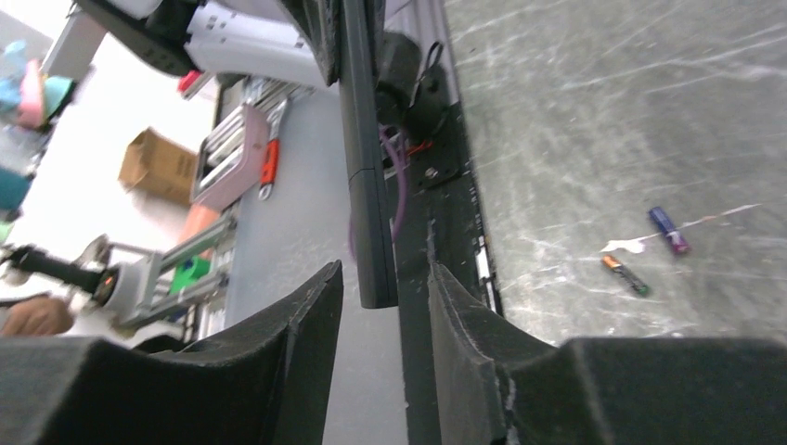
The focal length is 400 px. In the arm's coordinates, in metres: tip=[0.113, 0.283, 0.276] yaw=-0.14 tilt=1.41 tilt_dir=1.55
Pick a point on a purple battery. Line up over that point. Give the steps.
Purple battery: at (663, 222)
Where the gripper would land: (401, 278)
Offset right in the picture ≈ 0.084 m
Offset up in the picture ≈ 0.103 m
Picture right, in the arm's axes = (cos(yaw), sin(yaw)) = (cos(-0.14), sin(-0.14)) = (0.990, -0.140)
Picture up, in the arm's axes = (-sin(yaw), cos(yaw)) = (0.140, 0.990)
Move = offset right × picture right + offset up × picture up = 0.084 × (0.990, -0.140) + 0.103 × (0.140, 0.990) = (0.098, 0.090) m
Target = tip + move = (0.113, 0.283) + (0.098, 0.090) = (0.211, 0.373) m
Distance to move = √(0.098² + 0.090²) = 0.133 m
Lined up to begin with (within 0.02 m)? 0.133 ≥ 0.02, so no
